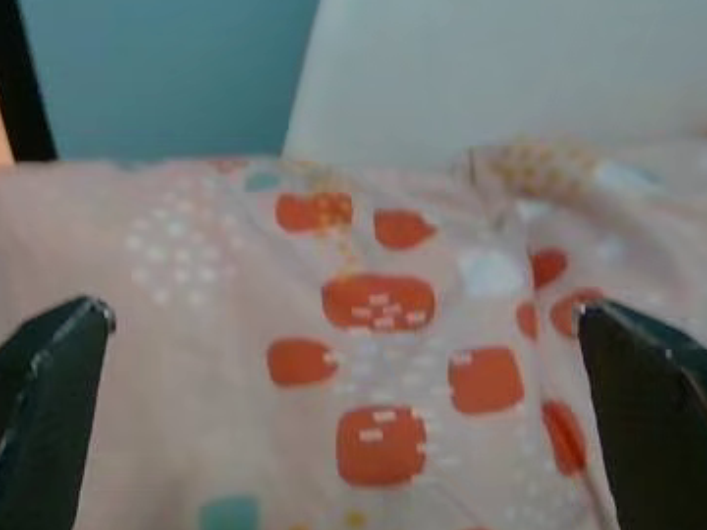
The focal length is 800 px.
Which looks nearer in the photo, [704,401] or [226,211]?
[704,401]

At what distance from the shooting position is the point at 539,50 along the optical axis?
18.02 inches

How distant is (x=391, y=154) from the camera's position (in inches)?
18.51

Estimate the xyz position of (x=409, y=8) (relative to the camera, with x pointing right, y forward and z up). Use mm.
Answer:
(31, 444, 143)

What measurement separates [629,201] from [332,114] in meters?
0.17

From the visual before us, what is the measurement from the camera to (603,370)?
109 millimetres

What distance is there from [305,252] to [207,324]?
0.05 m

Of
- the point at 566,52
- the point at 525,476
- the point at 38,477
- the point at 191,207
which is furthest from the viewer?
the point at 566,52

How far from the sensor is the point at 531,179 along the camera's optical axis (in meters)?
0.38

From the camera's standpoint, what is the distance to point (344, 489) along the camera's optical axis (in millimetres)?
312

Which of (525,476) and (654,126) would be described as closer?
(525,476)

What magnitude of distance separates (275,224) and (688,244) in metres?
0.17

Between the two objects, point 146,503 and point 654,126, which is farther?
point 654,126

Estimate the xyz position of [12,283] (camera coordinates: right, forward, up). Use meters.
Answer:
(-0.164, 0.378, -0.009)

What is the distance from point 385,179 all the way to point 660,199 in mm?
125

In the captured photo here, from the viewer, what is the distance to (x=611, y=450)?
108 mm

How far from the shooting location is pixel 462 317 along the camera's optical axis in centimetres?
33.5

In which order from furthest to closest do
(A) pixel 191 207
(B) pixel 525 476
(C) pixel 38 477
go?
(A) pixel 191 207 > (B) pixel 525 476 > (C) pixel 38 477

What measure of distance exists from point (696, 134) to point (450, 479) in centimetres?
26.5

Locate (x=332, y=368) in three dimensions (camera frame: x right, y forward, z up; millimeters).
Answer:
(-9, 329, -41)

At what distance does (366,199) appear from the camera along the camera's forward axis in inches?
14.97

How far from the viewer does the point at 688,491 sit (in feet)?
0.28
